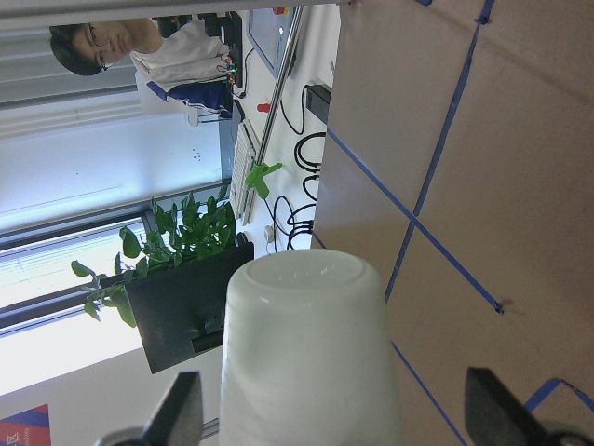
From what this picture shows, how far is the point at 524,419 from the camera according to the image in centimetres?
11.1

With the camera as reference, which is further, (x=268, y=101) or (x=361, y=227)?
(x=268, y=101)

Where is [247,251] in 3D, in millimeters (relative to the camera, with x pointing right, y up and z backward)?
(-125, -72, -1085)

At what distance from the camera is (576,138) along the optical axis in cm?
35.3

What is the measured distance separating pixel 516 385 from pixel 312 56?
0.662 meters

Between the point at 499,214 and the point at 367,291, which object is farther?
the point at 499,214

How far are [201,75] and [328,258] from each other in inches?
60.09

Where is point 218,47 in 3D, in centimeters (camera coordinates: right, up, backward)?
(-27.3, 61.2, -150.6)

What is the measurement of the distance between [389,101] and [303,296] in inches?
18.02

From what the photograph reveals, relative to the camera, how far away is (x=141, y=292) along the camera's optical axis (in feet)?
3.299

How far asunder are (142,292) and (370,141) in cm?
66.4

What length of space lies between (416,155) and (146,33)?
1243mm

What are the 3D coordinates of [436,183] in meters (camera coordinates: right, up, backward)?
(0.167, 0.047, -0.520)

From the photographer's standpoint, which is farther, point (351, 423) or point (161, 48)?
point (161, 48)

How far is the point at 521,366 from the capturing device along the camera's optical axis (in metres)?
0.473

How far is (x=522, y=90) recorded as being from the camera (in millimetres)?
386

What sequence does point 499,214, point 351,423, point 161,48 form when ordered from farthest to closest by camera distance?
point 161,48 → point 499,214 → point 351,423

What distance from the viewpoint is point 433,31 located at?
46.1 centimetres

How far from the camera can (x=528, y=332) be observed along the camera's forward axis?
0.453m

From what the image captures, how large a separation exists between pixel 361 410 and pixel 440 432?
590 millimetres

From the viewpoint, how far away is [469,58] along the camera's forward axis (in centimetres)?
42.8

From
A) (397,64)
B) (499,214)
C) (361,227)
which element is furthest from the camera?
(361,227)

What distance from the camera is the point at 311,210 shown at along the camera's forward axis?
966 mm
